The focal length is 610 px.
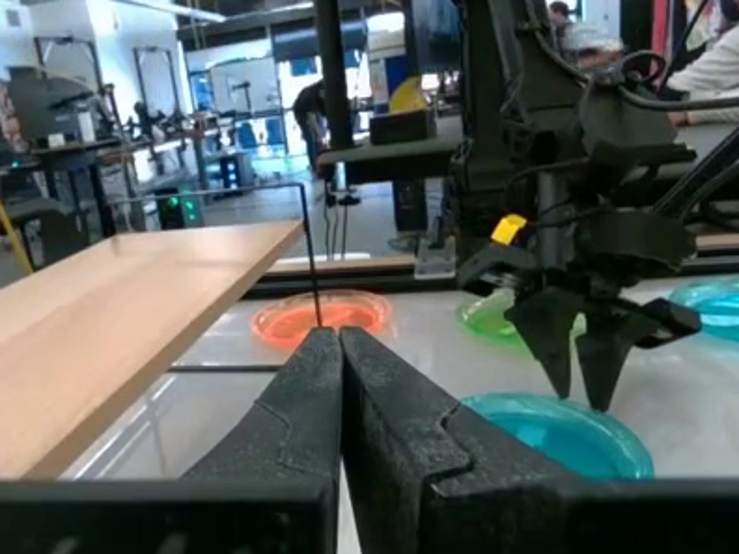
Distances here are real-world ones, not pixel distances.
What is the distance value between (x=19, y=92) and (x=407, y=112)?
3.60m

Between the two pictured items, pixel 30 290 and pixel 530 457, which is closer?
pixel 530 457

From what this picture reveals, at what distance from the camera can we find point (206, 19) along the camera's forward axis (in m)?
4.71

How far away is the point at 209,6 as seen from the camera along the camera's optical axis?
4872 mm

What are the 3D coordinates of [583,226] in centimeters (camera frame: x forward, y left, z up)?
(45.3, -14.9, 3.6)

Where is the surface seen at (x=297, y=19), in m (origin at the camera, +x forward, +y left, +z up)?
(4.767, 0.587, 2.078)

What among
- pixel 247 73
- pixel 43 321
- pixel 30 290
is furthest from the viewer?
pixel 247 73

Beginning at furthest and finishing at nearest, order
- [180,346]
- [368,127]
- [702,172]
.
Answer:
[368,127], [702,172], [180,346]

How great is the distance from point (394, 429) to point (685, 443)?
0.43 m

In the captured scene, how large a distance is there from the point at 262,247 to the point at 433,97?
785 mm

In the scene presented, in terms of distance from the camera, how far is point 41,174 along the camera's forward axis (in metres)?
3.77

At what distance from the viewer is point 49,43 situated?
458.8 centimetres

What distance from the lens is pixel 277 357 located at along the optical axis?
62.5 cm

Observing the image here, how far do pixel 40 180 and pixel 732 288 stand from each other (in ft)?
13.39

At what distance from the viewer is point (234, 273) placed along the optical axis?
0.41m

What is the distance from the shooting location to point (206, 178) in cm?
466.1

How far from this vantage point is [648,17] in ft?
17.22

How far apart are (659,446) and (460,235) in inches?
14.86

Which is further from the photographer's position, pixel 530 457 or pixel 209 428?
pixel 209 428

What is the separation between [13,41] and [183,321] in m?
5.50

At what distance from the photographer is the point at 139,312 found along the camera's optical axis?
1.152 ft

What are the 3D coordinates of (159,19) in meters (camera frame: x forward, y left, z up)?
(4.817, 1.768, 2.172)

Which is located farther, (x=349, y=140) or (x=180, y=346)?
(x=349, y=140)
